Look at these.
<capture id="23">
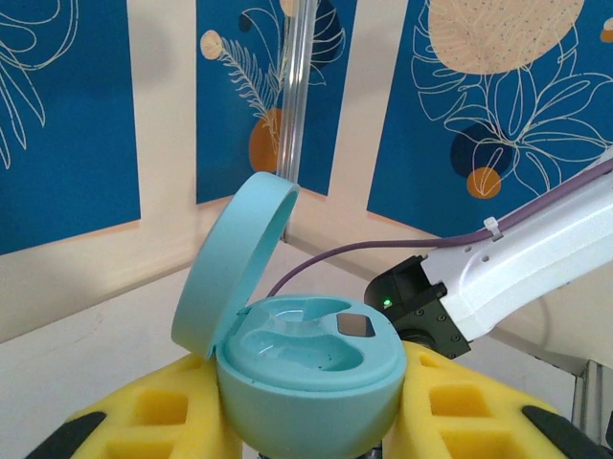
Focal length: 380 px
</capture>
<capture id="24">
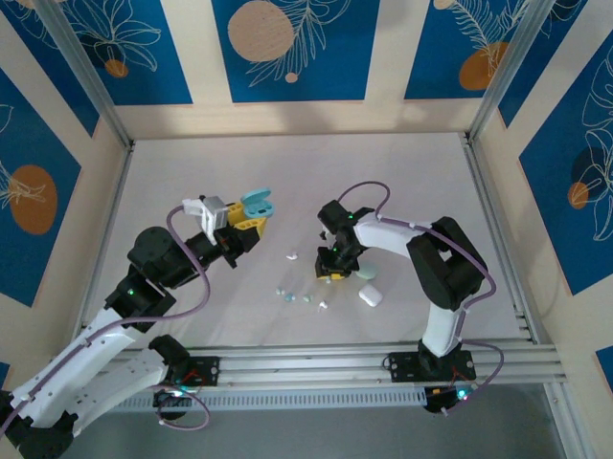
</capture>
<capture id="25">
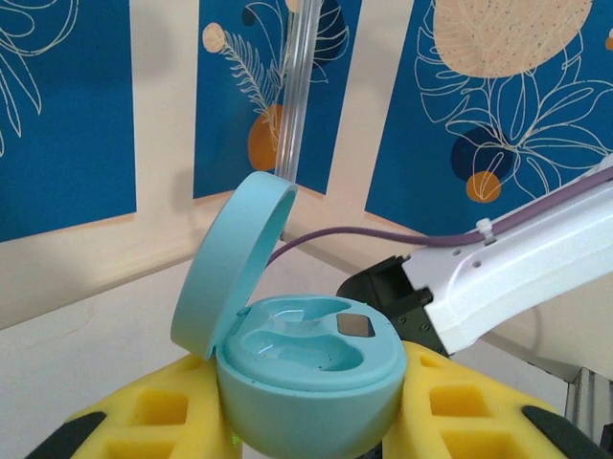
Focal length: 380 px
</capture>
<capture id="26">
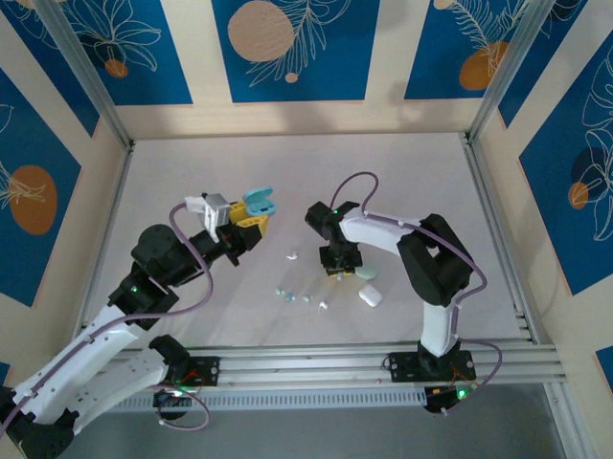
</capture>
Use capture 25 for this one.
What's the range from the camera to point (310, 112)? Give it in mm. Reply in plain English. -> The camera is 897 mm from point (310, 112).
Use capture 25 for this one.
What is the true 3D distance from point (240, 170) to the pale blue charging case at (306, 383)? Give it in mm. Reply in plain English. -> Around 827 mm, point to point.
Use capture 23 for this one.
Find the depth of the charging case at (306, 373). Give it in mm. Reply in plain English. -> Estimated at 67 mm.
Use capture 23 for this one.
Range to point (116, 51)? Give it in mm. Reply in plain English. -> The camera is 562 mm from point (116, 51).
